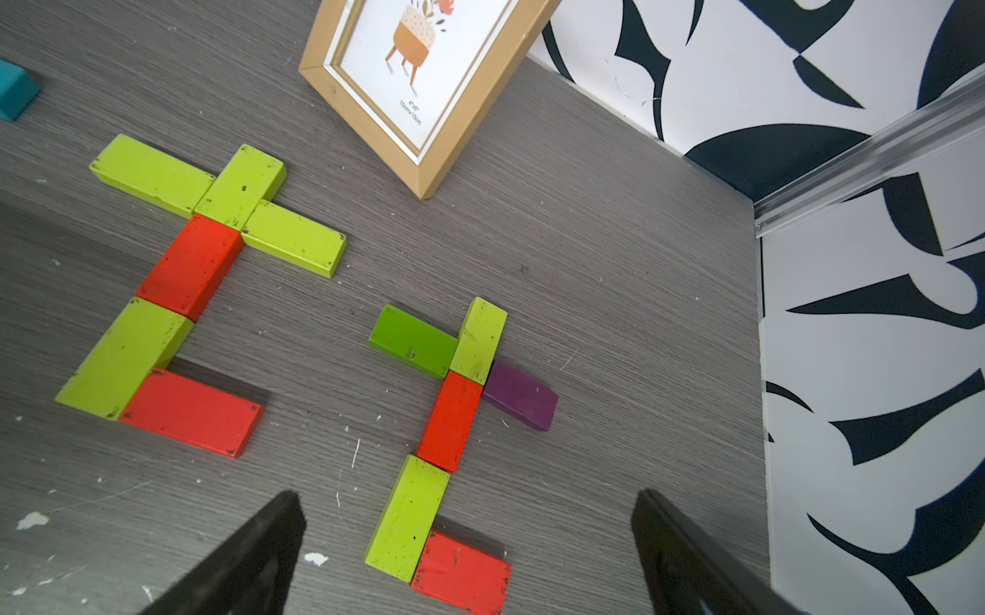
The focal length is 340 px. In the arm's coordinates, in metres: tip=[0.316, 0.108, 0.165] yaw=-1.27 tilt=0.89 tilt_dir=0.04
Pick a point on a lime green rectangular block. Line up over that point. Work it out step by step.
Lime green rectangular block: at (398, 539)
Where the gripper would land: (411, 480)
Error right in the image ≈ -0.005 m
Error up in the image ≈ -0.030 m
Image right, in the arm's axes = (cos(yaw), sin(yaw)) = (cos(-1.27), sin(-1.27)) = (0.296, -0.955)
Image up, in the arm's axes = (-sin(yaw), cos(yaw)) = (0.955, 0.296)
Move = error right × image right + error up × image up = -0.005 × (0.296, -0.955) + (-0.030) × (0.955, 0.296) = (-0.030, -0.004) m
Target = tip + move = (0.316, 0.108) + (-0.030, -0.004) = (0.286, 0.104) m
Length of the move = √((-0.030)² + (-0.004)²) = 0.030 m
Lined up to begin with (within 0.02 m)? 0.030 ≥ 0.02, so no
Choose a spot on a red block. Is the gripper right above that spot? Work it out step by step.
Red block: at (179, 408)
Where the gripper would land: (411, 480)
Error right in the image ≈ -0.131 m
Error up in the image ≈ 0.036 m
Image right, in the arm's axes = (cos(yaw), sin(yaw)) = (cos(-1.27), sin(-1.27)) = (0.296, -0.955)
Image up, in the arm's axes = (-sin(yaw), cos(yaw)) = (0.955, 0.296)
Move = error right × image right + error up × image up = -0.131 × (0.296, -0.955) + 0.036 × (0.955, 0.296) = (-0.004, 0.136) m
Target = tip + move = (0.316, 0.108) + (-0.004, 0.136) = (0.312, 0.244) m
Length of the move = √((-0.004)² + 0.136²) = 0.136 m
Lined up (within 0.02 m)? 0.136 ≥ 0.02, so no
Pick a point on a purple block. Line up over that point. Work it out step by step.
Purple block: at (514, 391)
Where the gripper would land: (411, 480)
Error right in the image ≈ 0.073 m
Error up in the image ≈ 0.057 m
Image right, in the arm's axes = (cos(yaw), sin(yaw)) = (cos(-1.27), sin(-1.27)) = (0.296, -0.955)
Image up, in the arm's axes = (-sin(yaw), cos(yaw)) = (0.955, 0.296)
Move = error right × image right + error up × image up = 0.073 × (0.296, -0.955) + 0.057 × (0.955, 0.296) = (0.076, -0.053) m
Target = tip + move = (0.316, 0.108) + (0.076, -0.053) = (0.392, 0.055) m
Length of the move = √(0.076² + (-0.053)²) = 0.093 m
Lined up to begin with (within 0.02 m)? 0.093 ≥ 0.02, so no
